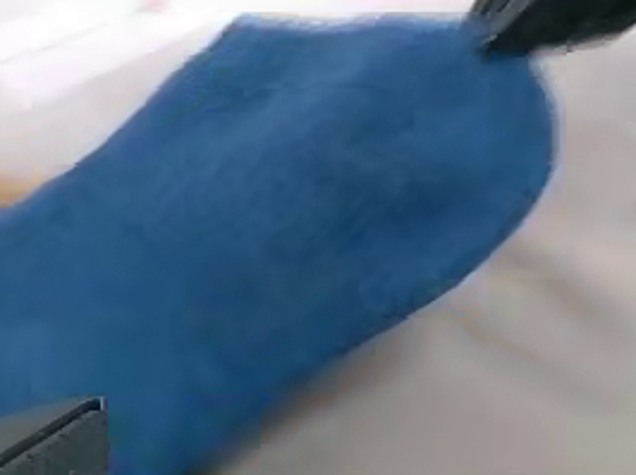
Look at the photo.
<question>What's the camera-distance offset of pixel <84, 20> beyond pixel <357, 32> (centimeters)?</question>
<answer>14.1 cm.</answer>
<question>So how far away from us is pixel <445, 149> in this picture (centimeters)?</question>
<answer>19.6 cm.</answer>
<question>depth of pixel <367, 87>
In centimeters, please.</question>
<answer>19.8 cm.</answer>
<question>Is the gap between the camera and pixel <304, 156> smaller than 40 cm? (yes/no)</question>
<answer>Yes.</answer>
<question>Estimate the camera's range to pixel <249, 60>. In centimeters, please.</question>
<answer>21.6 cm.</answer>
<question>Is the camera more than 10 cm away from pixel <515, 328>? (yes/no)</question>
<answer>Yes.</answer>
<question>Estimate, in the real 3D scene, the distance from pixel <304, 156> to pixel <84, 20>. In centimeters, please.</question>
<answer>18.6 cm.</answer>
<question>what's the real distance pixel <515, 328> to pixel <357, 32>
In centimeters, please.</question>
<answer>7.6 cm.</answer>
